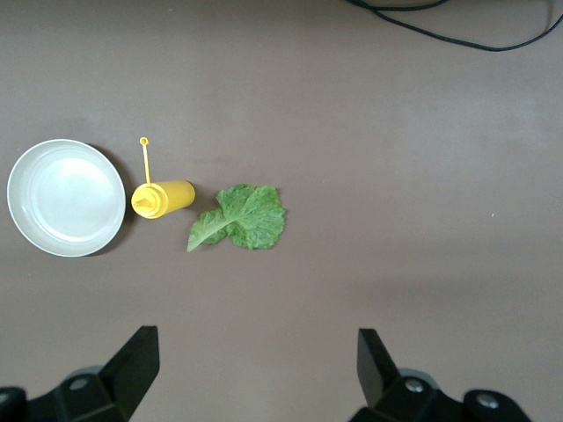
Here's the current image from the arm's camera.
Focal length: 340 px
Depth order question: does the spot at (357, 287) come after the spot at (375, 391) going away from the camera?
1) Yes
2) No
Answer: 1
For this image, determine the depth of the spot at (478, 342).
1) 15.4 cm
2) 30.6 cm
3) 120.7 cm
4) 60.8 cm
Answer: 4
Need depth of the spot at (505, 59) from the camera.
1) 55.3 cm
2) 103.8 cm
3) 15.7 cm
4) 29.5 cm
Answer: 1
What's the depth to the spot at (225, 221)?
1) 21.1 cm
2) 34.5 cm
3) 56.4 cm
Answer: 3
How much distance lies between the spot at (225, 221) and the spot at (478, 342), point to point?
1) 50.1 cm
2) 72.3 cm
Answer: 1
